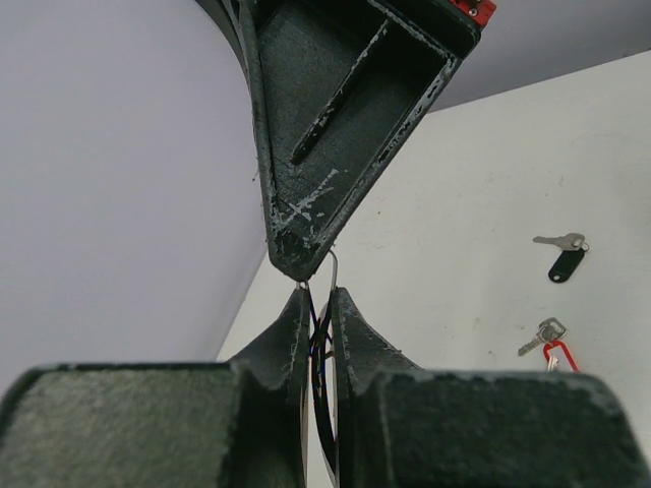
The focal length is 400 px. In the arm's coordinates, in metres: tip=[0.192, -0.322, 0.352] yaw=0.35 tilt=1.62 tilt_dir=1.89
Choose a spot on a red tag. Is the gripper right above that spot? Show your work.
Red tag: at (556, 348)
Spot straight below the gripper: (552, 479)
Gap right in the image ≈ 0.044 m
Gap up in the image ≈ 0.109 m
Image right, in the arm's axes = (cos(yaw), sin(yaw)) = (cos(0.35), sin(0.35)) = (0.939, 0.343)
Image up, in the arm's axes = (-sin(yaw), cos(yaw)) = (-0.343, 0.939)
Move = gap right × image right + gap up × image up = 0.044 × (0.939, 0.343) + 0.109 × (-0.343, 0.939) = (0.004, 0.117) m
Goal = tip + move = (0.192, -0.322) + (0.004, 0.117) = (0.196, -0.205) m
Distance to move = √(0.004² + 0.117²) = 0.117 m
Lined up (within 0.02 m)? 0.117 ≥ 0.02, so no
